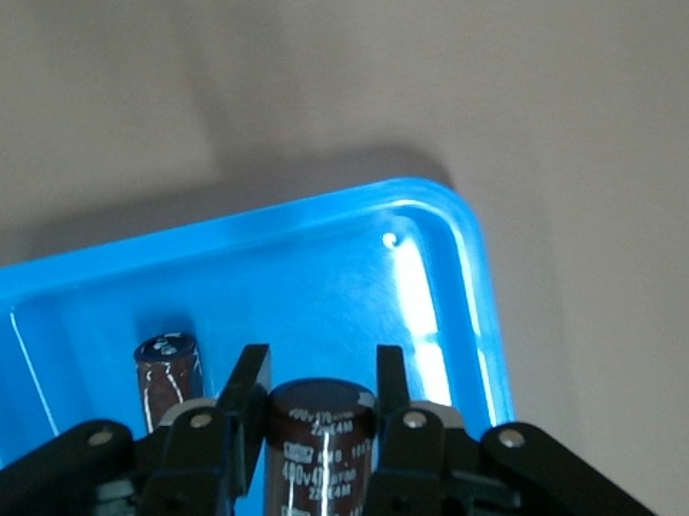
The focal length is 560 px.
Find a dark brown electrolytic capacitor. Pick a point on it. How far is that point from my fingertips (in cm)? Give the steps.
Where the fingertips would meet: pixel (321, 397), depth ≈ 16.4 cm
Dark brown electrolytic capacitor: pixel (318, 418), depth ≈ 12.8 cm
Ahead = object depth - fingertip depth = 12.8 - 16.4 = -3.6 cm
Right of the fingertips ≈ 0.1 cm
Down from the fingertips ≈ -0.9 cm
Straight-line distance = √(ahead² + right² + down²) = √((-3.6)² + 0.1² + (-0.9)²) = 3.7 cm
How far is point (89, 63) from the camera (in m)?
0.260
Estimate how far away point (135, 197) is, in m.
0.275
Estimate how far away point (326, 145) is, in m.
0.275
